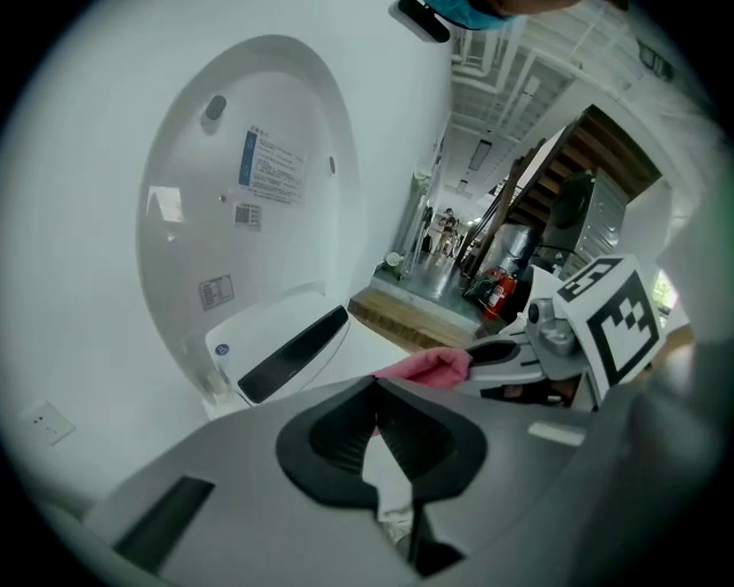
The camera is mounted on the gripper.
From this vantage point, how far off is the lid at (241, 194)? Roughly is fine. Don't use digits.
One hundred eighty-seven millimetres.

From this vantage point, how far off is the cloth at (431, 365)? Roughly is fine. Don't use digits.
One hundred thirty-three millimetres.

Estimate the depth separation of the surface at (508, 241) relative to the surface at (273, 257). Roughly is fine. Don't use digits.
One thousand five hundred thirty-four millimetres.

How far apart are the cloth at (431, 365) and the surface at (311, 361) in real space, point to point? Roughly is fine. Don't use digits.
Two hundred thirty-two millimetres.

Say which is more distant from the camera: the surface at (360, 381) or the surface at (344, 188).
The surface at (344, 188).

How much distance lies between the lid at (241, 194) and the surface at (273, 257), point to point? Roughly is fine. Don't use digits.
One hundred fourteen millimetres.

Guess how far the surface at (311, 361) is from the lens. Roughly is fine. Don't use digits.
Two hundred ninety-one millimetres.

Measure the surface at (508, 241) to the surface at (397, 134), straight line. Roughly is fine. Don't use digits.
One thousand nine hundred sixty-eight millimetres.

